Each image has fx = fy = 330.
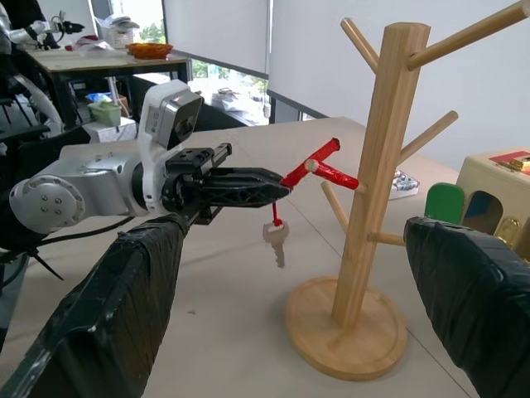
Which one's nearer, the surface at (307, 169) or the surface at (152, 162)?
the surface at (307, 169)
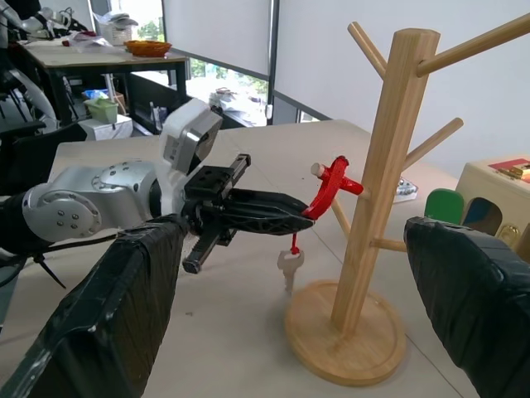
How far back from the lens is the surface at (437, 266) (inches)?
3.2 inches
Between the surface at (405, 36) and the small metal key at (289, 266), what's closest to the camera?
the surface at (405, 36)
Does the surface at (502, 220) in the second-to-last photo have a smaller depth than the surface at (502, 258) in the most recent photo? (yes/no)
no
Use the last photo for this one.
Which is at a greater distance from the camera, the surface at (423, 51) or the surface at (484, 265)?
the surface at (423, 51)
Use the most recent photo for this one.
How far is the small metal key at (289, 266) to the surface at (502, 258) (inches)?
12.0 inches
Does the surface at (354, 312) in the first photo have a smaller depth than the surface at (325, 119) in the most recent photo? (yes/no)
yes
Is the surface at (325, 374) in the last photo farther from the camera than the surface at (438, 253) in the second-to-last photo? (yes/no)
yes
